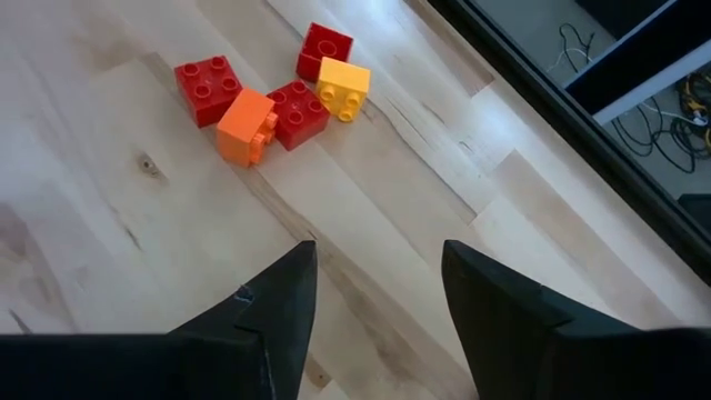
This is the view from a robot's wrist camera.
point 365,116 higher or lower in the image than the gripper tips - higher
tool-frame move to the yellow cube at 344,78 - 1.7 cm to the left, 4.6 cm up, 14.2 cm forward
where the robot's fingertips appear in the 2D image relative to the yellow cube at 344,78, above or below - below
